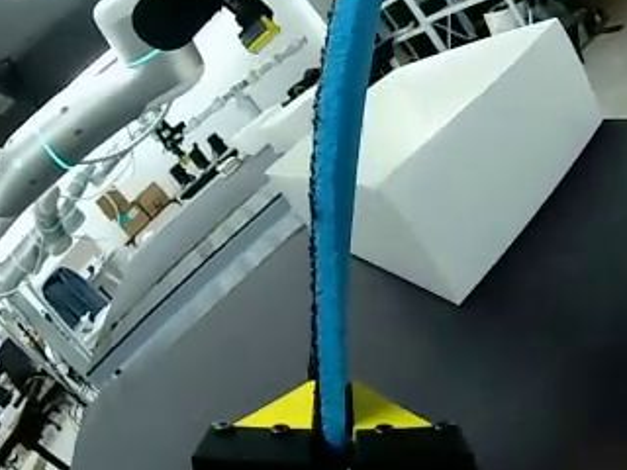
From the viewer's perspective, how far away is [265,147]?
2.165 m

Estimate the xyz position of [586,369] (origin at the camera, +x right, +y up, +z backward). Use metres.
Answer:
(0.179, -0.090, -0.218)

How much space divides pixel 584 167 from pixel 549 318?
0.198 m

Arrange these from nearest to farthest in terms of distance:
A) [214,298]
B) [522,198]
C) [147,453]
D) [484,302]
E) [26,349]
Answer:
[484,302] → [522,198] → [147,453] → [214,298] → [26,349]

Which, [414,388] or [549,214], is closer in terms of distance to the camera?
[414,388]

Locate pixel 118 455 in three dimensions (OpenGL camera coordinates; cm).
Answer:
(-31.8, -35.2, -54.0)

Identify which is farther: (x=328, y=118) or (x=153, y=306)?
(x=153, y=306)

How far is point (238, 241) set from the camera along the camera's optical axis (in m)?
1.109

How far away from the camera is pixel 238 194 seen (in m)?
1.545

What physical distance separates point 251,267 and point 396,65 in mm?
3254

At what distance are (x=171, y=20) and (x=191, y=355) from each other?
52.6cm

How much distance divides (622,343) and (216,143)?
3.796m

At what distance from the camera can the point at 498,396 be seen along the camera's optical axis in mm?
254

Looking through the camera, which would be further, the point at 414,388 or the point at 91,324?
the point at 91,324

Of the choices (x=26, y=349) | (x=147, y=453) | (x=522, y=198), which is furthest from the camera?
(x=26, y=349)

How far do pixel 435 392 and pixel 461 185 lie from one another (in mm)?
171

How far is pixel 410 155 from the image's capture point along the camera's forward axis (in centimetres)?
30.4

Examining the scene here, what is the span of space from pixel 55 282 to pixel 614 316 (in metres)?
3.769

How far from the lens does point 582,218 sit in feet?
1.051

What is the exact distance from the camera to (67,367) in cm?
196.5

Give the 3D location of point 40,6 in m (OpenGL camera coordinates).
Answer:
(-2.873, 2.341, -3.082)

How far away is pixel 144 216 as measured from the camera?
4130 mm

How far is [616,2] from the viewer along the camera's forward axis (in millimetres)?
2694
